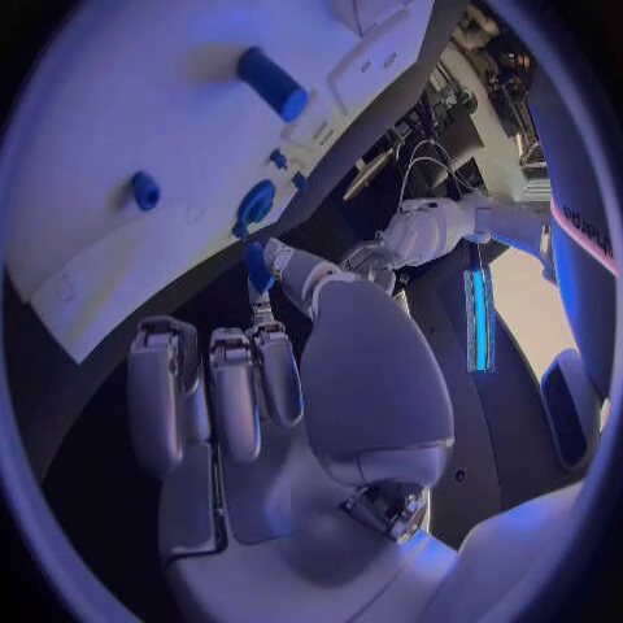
Which of pixel (x=284, y=126) and pixel (x=391, y=252) is at the greater distance from the camera?

Pixel (x=391, y=252).

Depth-wise, pixel (x=260, y=165) or pixel (x=209, y=235): which comes first?

Pixel (x=260, y=165).

Depth reading at pixel (x=279, y=152)?

6.3 inches.

